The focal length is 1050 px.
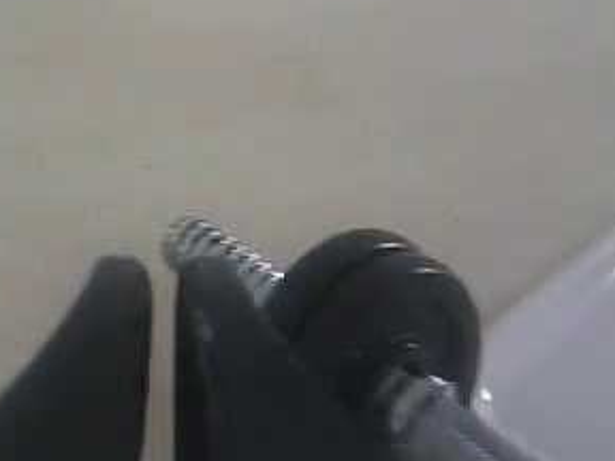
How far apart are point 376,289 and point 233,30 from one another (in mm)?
369

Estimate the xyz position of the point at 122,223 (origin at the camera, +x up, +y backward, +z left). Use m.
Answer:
(0.003, -0.467, 0.082)

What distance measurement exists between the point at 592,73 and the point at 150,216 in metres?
0.318

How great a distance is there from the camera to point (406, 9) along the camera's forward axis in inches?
27.93

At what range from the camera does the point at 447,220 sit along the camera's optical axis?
507mm

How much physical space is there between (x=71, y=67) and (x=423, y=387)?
13.26 inches

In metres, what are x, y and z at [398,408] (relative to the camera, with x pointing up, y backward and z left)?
(-0.052, -0.331, -0.026)

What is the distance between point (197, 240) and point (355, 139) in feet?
0.668

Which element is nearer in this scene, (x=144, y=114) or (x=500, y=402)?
(x=500, y=402)

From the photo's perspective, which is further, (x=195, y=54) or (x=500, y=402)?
(x=195, y=54)

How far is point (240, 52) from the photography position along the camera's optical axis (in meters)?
0.627

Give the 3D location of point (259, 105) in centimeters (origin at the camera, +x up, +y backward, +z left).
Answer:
(6.8, -57.5, 2.6)

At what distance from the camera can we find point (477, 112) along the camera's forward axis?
600 millimetres

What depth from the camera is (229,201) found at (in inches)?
19.45

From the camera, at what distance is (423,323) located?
33.6 centimetres

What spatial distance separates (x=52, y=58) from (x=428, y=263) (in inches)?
13.21

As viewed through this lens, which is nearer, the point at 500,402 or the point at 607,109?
the point at 500,402

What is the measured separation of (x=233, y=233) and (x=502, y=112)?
20.3 centimetres

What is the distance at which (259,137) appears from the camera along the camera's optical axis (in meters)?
0.545

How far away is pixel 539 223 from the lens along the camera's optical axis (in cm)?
51.8

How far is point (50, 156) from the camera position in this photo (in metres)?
0.506
